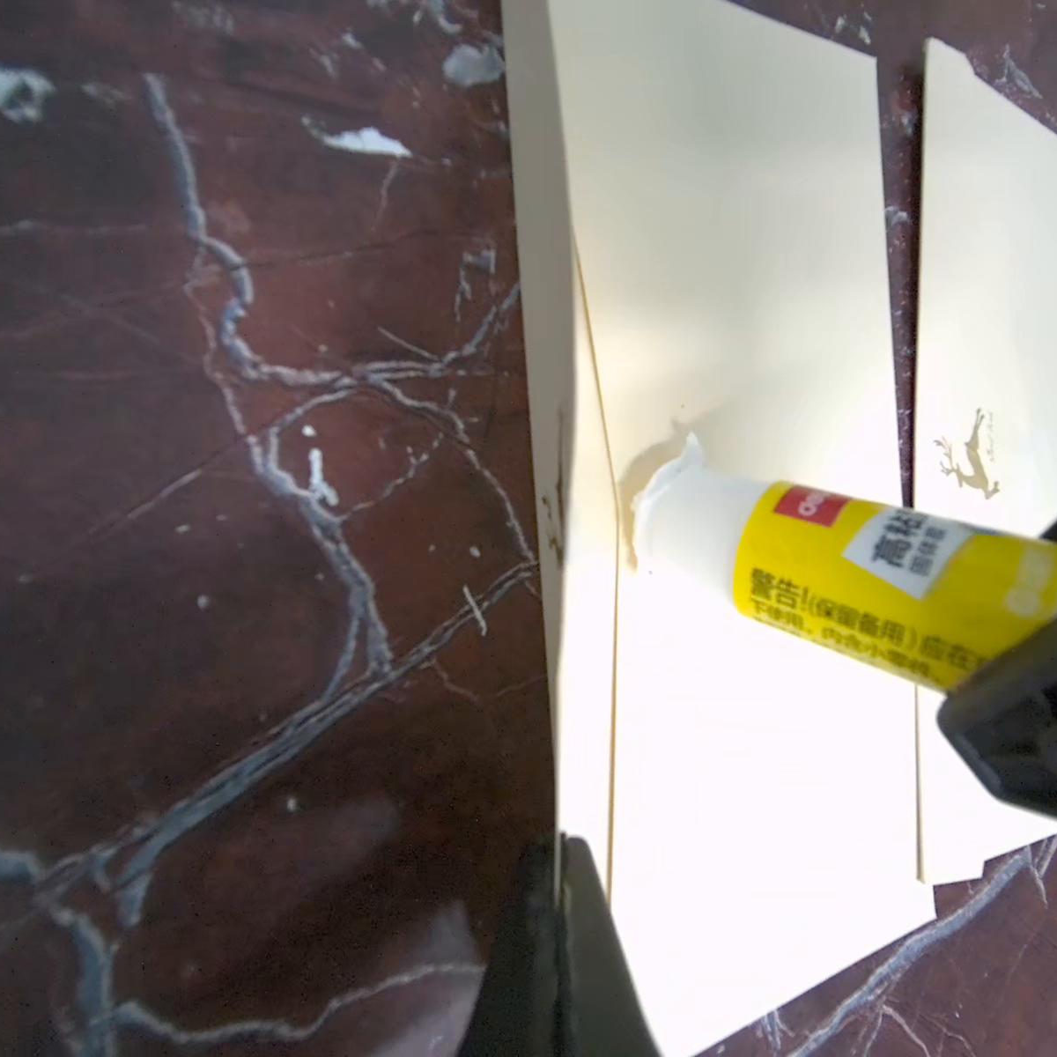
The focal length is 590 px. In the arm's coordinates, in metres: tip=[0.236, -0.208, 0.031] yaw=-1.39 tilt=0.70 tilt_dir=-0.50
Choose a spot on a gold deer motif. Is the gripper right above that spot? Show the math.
Gold deer motif: pixel (973, 478)
Going straight down, the gripper lands at: (507, 819)
Gap right in the picture ≈ 0.150 m
Gap up in the picture ≈ 0.067 m
Picture right, in the arm's axes = (cos(yaw), sin(yaw)) = (cos(-1.39), sin(-1.39)) = (0.180, -0.984)
Picture up, in the arm's axes = (-sin(yaw), cos(yaw)) = (0.984, 0.180)
Move = gap right × picture right + gap up × picture up = 0.150 × (0.180, -0.984) + 0.067 × (0.984, 0.180) = (0.093, -0.136) m
New position = tip + move = (0.236, -0.208) + (0.093, -0.136) = (0.329, -0.344) m
Distance to move = √(0.093² + (-0.136)²) = 0.165 m
Lined up (within 0.02 m)? 0.165 ≥ 0.02, so no
